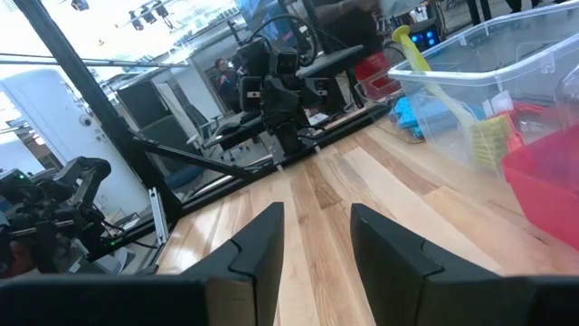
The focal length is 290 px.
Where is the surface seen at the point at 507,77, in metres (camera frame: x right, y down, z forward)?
(0.193, -0.077, 0.256)

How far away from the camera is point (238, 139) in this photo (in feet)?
2.36

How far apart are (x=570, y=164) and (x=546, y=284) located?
32.7cm

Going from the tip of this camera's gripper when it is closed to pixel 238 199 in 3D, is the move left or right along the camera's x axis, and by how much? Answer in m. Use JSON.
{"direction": "left", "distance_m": 0.124}

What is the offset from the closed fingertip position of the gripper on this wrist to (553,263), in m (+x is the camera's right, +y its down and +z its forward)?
(0.219, 0.068, 0.143)

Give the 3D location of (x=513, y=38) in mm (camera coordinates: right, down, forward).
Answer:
(320, -180, 413)

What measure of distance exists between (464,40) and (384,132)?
0.21 metres

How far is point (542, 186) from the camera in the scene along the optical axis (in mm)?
252

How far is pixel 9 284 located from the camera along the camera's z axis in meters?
0.04

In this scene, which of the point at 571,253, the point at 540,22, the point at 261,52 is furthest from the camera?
the point at 261,52

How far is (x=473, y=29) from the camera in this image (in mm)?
461

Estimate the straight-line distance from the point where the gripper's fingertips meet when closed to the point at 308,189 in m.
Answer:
0.43

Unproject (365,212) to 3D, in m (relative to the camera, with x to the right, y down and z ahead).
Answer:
(0.024, 0.015, 0.094)

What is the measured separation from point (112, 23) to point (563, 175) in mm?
4900

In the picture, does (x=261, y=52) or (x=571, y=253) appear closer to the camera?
(x=571, y=253)

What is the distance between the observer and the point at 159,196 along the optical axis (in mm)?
685

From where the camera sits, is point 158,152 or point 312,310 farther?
point 158,152

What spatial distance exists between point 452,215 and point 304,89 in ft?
1.20

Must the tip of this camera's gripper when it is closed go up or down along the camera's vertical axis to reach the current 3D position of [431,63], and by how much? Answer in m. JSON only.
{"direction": "up", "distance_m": 0.184}

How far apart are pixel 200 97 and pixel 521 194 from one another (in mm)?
4477

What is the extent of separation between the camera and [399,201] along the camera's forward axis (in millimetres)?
407

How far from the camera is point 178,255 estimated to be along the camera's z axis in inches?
21.85

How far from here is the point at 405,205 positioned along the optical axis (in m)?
0.39

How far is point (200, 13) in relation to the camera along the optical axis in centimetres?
408.3

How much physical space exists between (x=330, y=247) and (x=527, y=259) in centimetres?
20.7

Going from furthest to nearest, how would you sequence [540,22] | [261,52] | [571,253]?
[261,52]
[540,22]
[571,253]

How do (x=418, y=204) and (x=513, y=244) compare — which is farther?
(x=418, y=204)
